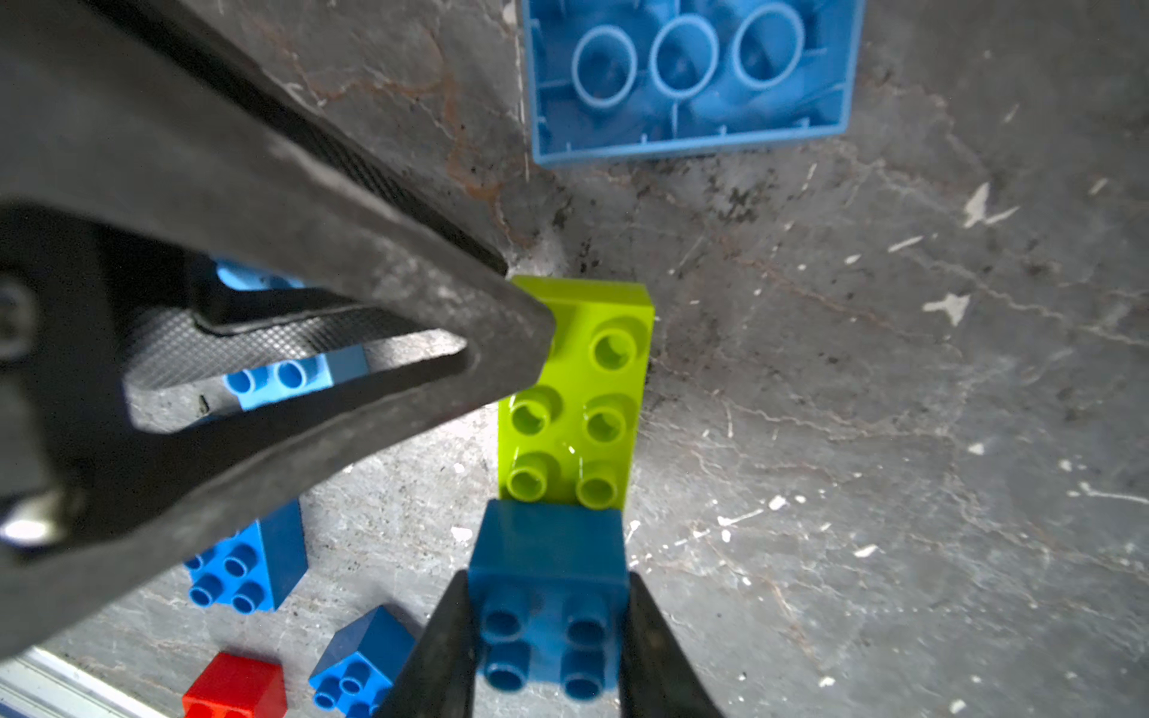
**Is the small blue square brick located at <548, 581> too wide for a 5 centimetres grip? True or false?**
false

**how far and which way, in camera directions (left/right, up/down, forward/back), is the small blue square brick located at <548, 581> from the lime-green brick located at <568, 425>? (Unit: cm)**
0 centimetres left, then 3 centimetres down, then 1 centimetre back

